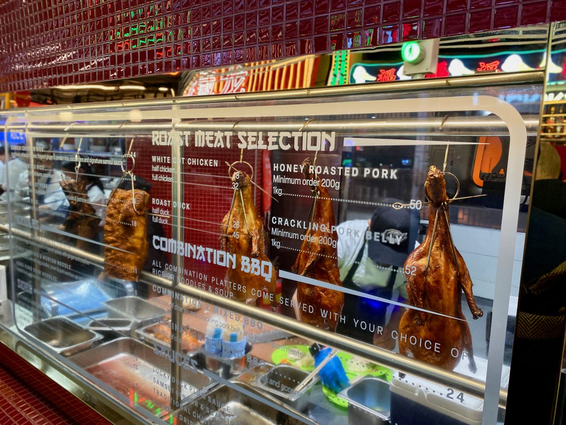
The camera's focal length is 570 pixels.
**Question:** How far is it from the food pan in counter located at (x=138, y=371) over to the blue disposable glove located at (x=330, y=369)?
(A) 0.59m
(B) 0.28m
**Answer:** (A)

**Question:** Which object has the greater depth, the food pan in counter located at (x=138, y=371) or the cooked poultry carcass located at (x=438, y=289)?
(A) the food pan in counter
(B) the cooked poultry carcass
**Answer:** (A)

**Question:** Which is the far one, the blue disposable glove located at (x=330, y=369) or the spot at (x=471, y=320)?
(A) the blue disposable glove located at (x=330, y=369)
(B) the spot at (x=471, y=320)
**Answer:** (A)

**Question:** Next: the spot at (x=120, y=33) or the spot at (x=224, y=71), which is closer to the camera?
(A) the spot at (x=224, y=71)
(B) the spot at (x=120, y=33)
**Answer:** (A)

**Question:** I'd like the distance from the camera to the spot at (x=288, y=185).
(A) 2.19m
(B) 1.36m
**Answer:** (B)

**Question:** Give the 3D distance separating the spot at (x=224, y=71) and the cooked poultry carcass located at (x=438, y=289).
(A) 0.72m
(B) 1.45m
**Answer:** (A)

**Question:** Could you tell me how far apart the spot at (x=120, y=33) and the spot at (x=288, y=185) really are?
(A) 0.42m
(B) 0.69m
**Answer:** (B)

